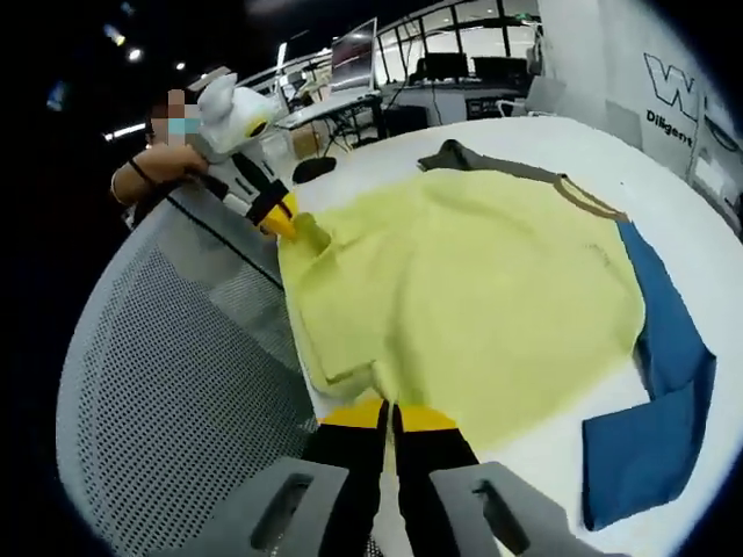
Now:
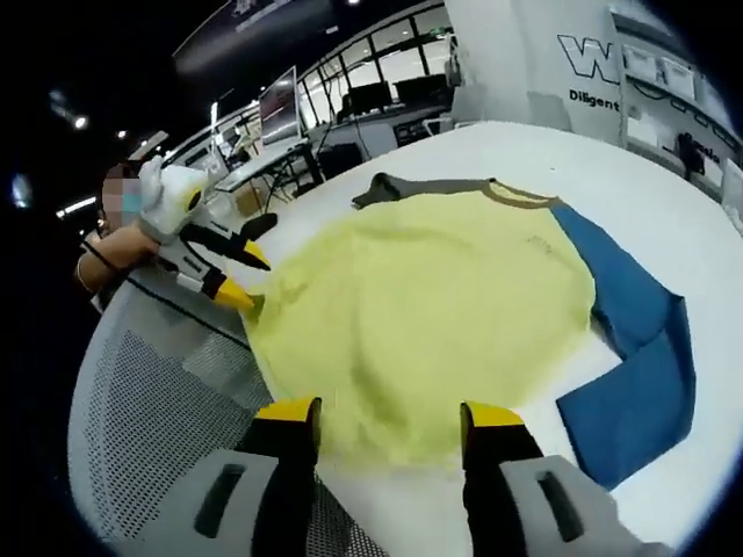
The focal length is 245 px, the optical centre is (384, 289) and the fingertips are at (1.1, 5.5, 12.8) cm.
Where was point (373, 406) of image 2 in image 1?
[401, 384]
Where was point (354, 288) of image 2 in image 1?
[407, 252]
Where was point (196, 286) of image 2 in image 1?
[243, 209]
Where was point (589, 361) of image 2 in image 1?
[621, 390]
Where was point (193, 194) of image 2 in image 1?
[260, 122]
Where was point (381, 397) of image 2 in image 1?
[412, 375]
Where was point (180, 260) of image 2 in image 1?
[231, 180]
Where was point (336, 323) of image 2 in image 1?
[380, 284]
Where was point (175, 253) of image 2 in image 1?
[227, 173]
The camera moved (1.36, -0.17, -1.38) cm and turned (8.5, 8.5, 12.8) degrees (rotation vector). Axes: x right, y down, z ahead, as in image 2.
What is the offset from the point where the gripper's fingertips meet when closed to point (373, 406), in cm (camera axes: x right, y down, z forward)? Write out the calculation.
Match in image 1: (401, 384)
Lens distortion: too large to triangulate
Depth by eye ≈ 16.2 cm
Right of the camera ≈ -0.8 cm
Down from the camera ≈ 8.4 cm
From the fingertips = (right, down, depth) - fingertips = (-0.8, 8.4, 16.2) - (1.1, 5.5, 12.8) = (-1.9, 2.9, 3.4) cm
Between the fingers? no
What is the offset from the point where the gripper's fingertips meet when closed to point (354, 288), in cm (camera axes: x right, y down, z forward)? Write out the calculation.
Match in image 1: (407, 252)
Lens distortion: small
With the camera's turn undone = (407, 252) rotated by (-8.5, -8.5, -12.8) degrees = (366, 288)
Shift in x = 366 - 354 = 12 px
Pixels from centre = 366 - 384 = -18 px
Depth = (focal length * move right - pixels from centre * move ahead) / shift = (245 * 1.36 - (-18) * (-1.38)) / 12 = (333.2 - 24.84) / 12 = 308.36 / 12 = 25.7 cm
Right of the camera = (x - centre x) * depth / focal length = (354 - 384) * 25.7 / 245 = -3.1 cm
Down from the camera = (y - centre y) * depth / focal length = (288 - 289) * 25.7 / 245 = -0.1 cm
From the fingertips = (right, down, depth) - fingertips = (-3.1, -0.1, 25.7) - (1.1, 5.5, 12.8) = (-4.2, -5.6, 12.9) cm
Between the fingers? no
